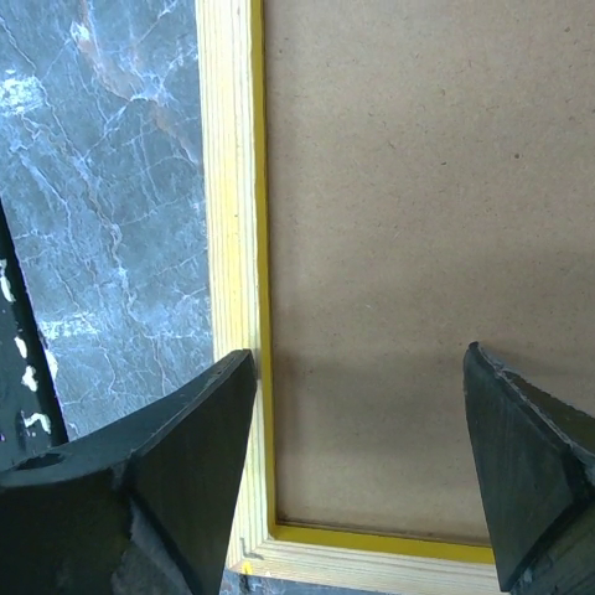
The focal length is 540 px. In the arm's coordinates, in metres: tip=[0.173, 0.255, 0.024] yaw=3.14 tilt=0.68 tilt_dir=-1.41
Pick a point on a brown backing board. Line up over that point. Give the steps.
Brown backing board: pixel (580, 179)
Where the gripper would land: (363, 348)
Error right in the image ~ 0.058 m
Error up in the image ~ 0.049 m
Image right, in the arm's axes = (cos(yaw), sin(yaw)) = (cos(3.14), sin(3.14)) = (-1.000, 0.002)
Image up, in the arm's axes = (-sin(yaw), cos(yaw)) = (-0.002, -1.000)
Move = error right * image right + error up * image up = 0.058 * (-1.000, 0.002) + 0.049 * (-0.002, -1.000) = (-0.058, -0.049) m
Goal = tip + move = (0.173, 0.255) + (-0.058, -0.049) = (0.115, 0.206) m
Distance to move = sqrt((-0.058)**2 + (-0.049)**2) = 0.076 m
Lined up to begin with (within 0.02 m)? 0.076 >= 0.02, so no
